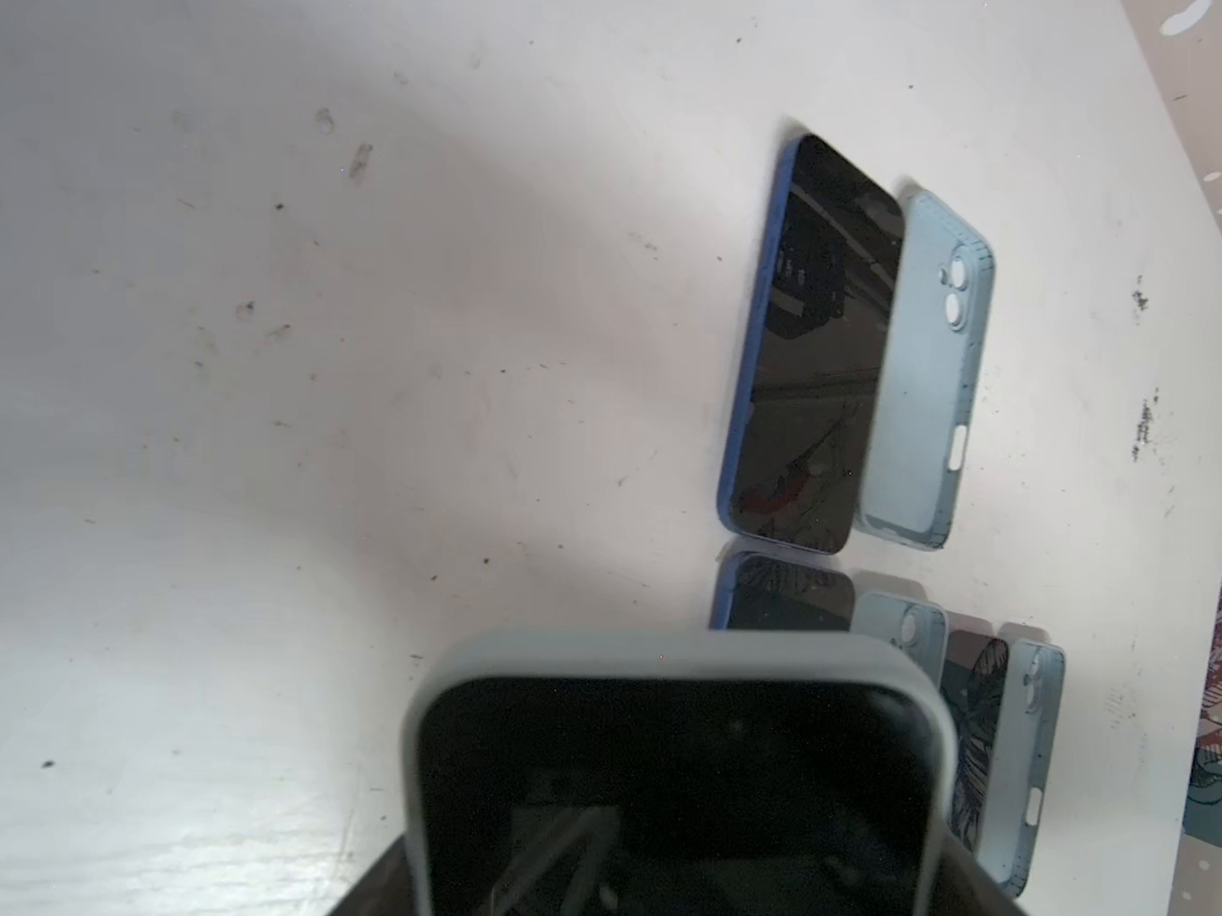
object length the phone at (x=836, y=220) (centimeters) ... 15
